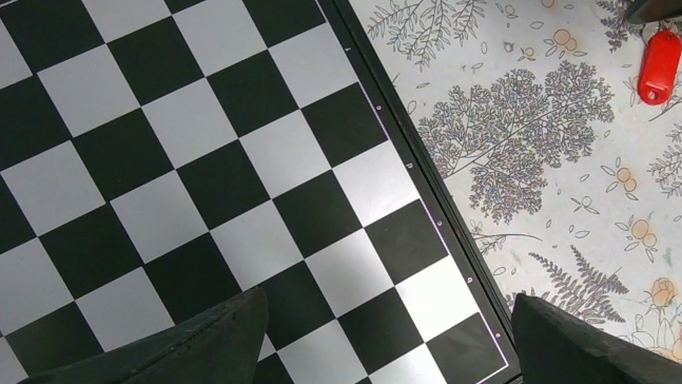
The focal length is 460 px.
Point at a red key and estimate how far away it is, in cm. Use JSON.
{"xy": [665, 44], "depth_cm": 29.1}
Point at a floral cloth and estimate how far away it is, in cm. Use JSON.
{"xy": [649, 213], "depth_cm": 29.3}
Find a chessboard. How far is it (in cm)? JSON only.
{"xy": [184, 168], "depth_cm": 23.0}
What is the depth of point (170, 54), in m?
0.230
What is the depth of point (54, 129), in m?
0.221
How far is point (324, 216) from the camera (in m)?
0.241
